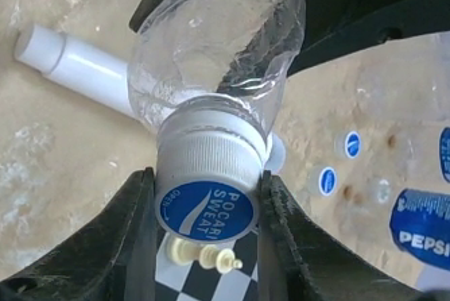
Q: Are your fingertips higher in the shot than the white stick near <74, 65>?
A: no
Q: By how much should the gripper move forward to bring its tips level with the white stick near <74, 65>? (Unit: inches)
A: roughly 6.0 inches
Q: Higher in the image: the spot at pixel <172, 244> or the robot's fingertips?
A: the robot's fingertips
